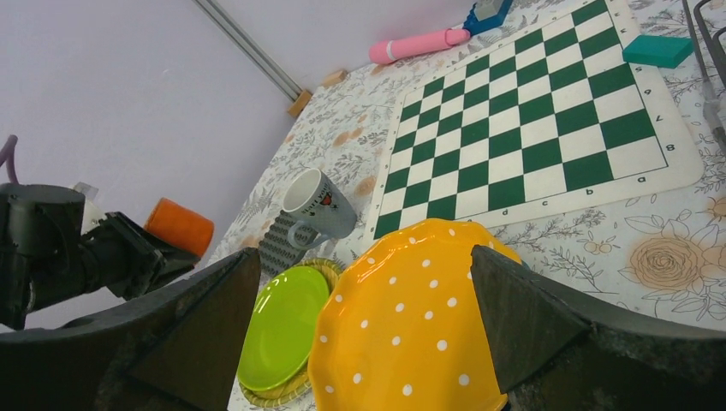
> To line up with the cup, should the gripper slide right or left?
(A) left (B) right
A
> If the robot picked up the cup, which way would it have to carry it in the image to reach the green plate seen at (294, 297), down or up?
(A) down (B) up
A
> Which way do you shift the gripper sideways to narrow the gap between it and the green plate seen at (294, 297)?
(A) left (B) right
A
